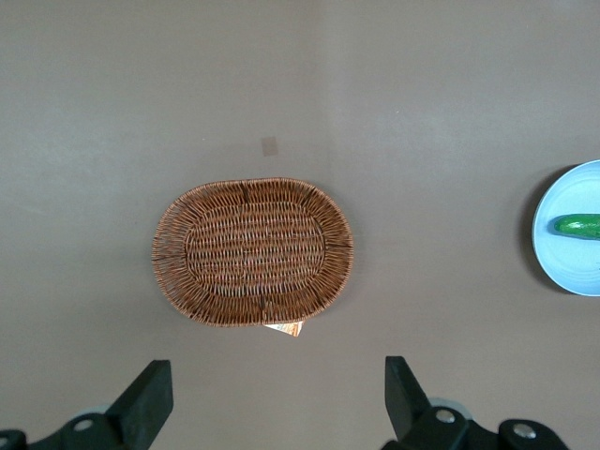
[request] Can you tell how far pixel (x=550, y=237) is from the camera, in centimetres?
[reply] 59 cm
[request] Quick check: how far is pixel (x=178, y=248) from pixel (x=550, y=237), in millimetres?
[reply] 599 mm
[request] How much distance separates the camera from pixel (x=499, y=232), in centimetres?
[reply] 59 cm
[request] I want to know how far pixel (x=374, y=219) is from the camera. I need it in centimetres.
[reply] 59 cm
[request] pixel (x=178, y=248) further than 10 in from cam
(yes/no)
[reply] yes
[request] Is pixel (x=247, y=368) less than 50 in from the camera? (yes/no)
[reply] yes
